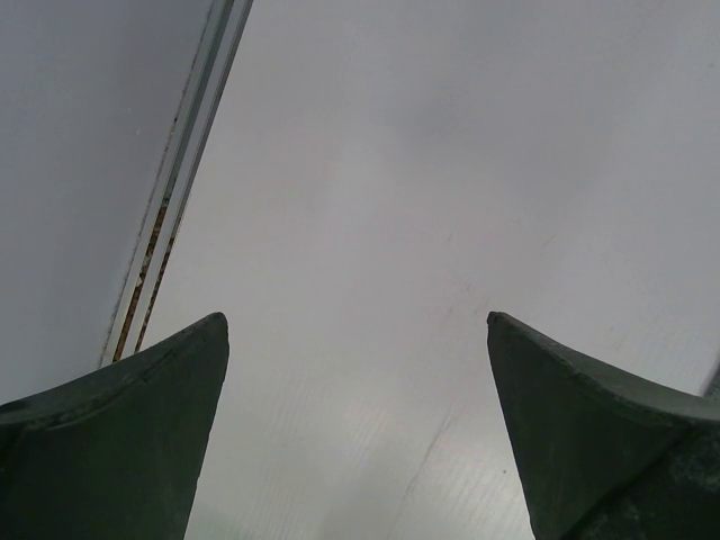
**Question:** Give the 3D distance separating the surface at <224, 149> and the surface at <662, 24>. (Unit: cm) Format: JSON
**Answer:** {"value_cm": 27.3}

**Question:** Give me the direct distance from the surface at <673, 296> to the surface at <215, 246>. (Unit: cm) Format: JSON
**Answer:** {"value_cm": 28.8}

**Question:** what depth is the surface at <343, 162> at
(Unit: cm) Format: JSON
**Answer:** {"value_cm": 28.4}

**Question:** distance from camera to the surface at <662, 24> in cm? Format: JSON
**Answer:** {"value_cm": 23.7}

